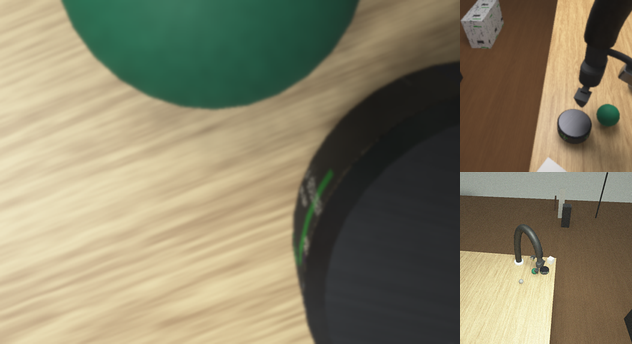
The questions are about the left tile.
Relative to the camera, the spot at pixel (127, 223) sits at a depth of 18.3 cm.
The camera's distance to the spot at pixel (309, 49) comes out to 12.1 cm.
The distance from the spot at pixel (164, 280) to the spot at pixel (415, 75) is 8.1 cm.
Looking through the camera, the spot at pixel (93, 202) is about 18.1 cm away.
